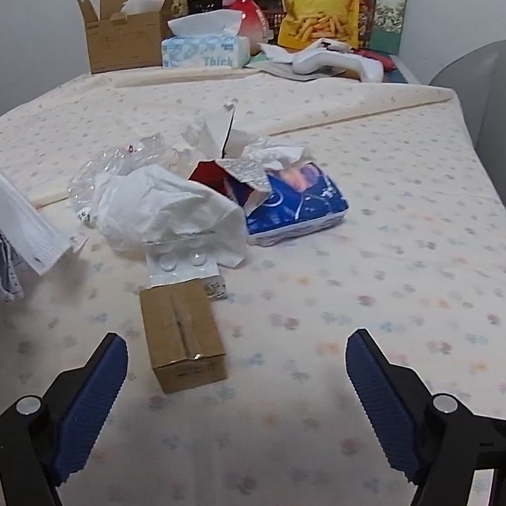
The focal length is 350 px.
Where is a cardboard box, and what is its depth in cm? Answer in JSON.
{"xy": [183, 337], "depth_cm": 14.7}
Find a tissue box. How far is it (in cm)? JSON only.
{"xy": [199, 51], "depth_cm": 52.1}
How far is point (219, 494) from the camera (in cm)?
11.7
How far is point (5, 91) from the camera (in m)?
1.25
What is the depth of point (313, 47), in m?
0.57
